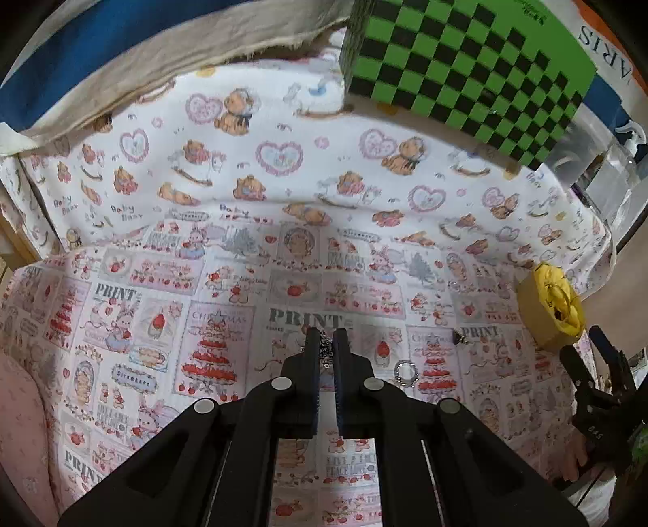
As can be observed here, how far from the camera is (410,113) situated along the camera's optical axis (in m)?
0.143

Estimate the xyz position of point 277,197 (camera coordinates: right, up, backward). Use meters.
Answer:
(-0.039, 0.064, -0.209)

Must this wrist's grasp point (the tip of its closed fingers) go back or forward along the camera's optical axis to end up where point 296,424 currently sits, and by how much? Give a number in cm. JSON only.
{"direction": "back", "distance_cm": 6.6}

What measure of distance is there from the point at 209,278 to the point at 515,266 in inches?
15.21

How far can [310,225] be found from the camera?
240mm

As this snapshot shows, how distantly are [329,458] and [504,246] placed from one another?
30.3cm

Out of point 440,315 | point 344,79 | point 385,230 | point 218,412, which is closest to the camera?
point 218,412

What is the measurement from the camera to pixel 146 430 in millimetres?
111

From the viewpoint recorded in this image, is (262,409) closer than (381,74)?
Yes

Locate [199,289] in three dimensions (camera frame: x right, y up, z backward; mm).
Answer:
(-97, -15, -181)

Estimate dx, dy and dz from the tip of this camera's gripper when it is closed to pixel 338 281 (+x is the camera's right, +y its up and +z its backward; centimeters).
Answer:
(1.4, 2.6, -7.6)

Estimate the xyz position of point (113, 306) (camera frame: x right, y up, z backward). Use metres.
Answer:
(-0.180, -0.031, -0.157)

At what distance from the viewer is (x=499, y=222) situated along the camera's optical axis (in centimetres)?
22.2

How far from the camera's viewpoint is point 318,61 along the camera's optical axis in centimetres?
16.4

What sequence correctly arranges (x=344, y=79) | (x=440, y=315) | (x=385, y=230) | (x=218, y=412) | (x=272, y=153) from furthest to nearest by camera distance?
(x=385, y=230) > (x=440, y=315) > (x=272, y=153) > (x=344, y=79) > (x=218, y=412)

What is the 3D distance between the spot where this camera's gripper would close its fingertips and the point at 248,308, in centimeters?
7.2

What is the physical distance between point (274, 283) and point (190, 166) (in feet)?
0.412

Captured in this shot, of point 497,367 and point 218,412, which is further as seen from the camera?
point 497,367

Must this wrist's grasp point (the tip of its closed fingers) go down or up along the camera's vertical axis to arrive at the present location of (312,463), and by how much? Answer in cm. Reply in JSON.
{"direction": "down", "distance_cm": 8.8}

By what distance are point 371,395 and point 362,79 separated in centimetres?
15.3

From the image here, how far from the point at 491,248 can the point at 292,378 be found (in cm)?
29.5

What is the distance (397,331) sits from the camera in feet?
0.631

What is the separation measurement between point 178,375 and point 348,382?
0.128m

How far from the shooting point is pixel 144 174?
17.2cm

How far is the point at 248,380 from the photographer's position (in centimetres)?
14.8

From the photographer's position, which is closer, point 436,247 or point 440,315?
point 440,315

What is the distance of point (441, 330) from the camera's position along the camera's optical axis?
20.2cm
